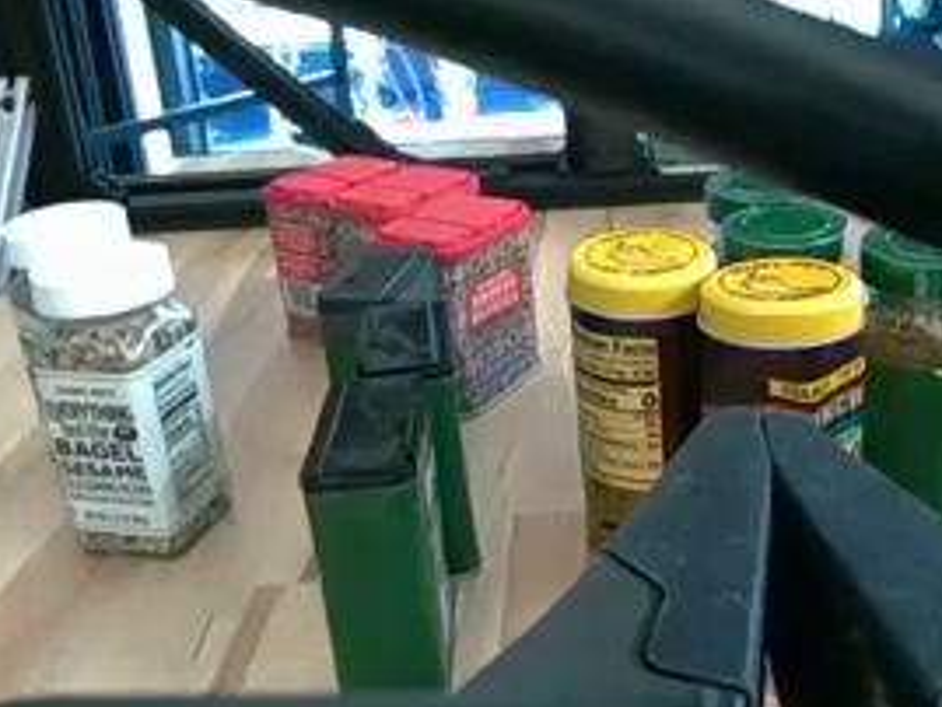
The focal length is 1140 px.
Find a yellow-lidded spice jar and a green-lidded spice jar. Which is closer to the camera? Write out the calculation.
Yellow-lidded spice jar: at (639, 264), depth ~ 36.2 cm
Green-lidded spice jar: at (365, 474), depth ~ 22.5 cm
Comparison: 22.5 < 36.2
Closer: green-lidded spice jar
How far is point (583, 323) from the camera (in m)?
0.360
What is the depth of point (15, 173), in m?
0.692
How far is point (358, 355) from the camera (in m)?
0.274
